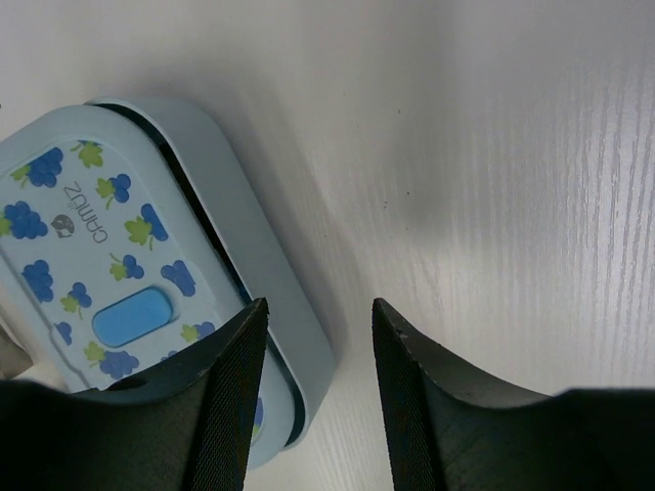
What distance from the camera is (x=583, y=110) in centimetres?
14.0

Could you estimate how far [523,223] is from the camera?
0.161m

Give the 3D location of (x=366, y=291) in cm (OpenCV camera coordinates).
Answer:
(2.0, 2.1, 20.0)

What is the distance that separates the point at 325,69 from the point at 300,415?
0.514 ft

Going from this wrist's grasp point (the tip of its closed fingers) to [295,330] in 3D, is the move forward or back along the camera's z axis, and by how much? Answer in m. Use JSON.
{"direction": "forward", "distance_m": 0.041}

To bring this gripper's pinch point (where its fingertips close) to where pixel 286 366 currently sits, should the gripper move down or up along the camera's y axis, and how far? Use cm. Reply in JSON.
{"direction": "down", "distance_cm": 3.3}

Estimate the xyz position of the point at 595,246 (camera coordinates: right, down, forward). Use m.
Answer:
(0.104, -0.001, 0.155)

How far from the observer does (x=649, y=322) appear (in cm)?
15.8

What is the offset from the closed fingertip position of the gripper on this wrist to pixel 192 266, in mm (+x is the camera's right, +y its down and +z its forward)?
(-53, -13, 21)

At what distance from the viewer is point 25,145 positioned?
17.3cm

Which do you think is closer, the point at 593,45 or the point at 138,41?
the point at 593,45

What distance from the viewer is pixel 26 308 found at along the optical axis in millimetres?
202

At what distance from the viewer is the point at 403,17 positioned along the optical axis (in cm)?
15.0

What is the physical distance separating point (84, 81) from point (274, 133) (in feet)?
0.386

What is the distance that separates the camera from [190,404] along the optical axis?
0.063m

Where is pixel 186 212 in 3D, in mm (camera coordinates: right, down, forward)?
(-57, -15, 163)

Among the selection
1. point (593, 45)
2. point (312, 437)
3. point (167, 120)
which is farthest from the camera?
point (312, 437)

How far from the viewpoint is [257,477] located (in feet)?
0.961

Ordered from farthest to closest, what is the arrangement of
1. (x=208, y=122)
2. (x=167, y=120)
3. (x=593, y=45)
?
1. (x=208, y=122)
2. (x=167, y=120)
3. (x=593, y=45)

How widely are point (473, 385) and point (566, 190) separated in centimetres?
11.1

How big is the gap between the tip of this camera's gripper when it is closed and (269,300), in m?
0.039

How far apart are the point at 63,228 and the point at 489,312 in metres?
0.199

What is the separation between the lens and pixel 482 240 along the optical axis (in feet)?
0.557

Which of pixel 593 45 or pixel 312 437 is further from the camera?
pixel 312 437

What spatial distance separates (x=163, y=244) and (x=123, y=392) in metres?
0.114

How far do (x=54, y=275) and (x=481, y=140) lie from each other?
204 millimetres

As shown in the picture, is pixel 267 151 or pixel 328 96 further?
pixel 267 151
